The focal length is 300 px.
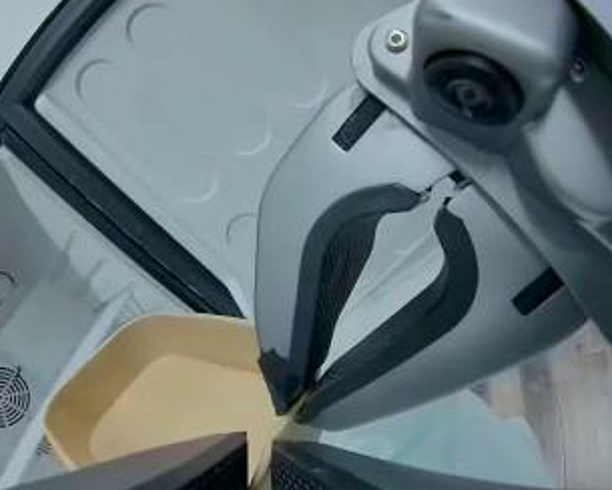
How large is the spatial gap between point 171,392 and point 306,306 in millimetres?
125

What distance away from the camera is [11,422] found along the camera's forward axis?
234 millimetres

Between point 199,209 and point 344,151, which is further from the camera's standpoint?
point 199,209

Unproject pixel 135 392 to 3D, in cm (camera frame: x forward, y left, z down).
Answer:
(17.2, 11.6, 10.1)

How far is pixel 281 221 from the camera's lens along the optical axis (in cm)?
11.0

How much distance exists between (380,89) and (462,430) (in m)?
0.32

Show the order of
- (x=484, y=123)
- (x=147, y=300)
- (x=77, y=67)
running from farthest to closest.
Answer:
1. (x=147, y=300)
2. (x=77, y=67)
3. (x=484, y=123)

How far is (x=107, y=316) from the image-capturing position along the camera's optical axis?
11.60 inches

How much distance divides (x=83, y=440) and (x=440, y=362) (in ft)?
0.66

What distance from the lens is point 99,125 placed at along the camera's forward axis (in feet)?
0.67

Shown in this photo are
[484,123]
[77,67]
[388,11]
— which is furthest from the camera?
[388,11]

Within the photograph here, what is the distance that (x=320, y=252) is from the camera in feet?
0.35

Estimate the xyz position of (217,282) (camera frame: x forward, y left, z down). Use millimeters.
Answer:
(274, 83, 34)

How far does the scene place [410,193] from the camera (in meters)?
0.10

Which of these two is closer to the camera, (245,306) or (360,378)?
(360,378)

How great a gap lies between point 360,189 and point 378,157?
12mm

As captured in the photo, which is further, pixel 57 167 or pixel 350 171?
pixel 57 167

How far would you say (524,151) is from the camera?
77 millimetres

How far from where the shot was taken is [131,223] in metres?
0.23

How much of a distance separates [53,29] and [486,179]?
291 mm

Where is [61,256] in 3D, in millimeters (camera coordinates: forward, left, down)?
(279, 276, 6)

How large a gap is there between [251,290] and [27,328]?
331 millimetres

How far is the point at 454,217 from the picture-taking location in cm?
9.3
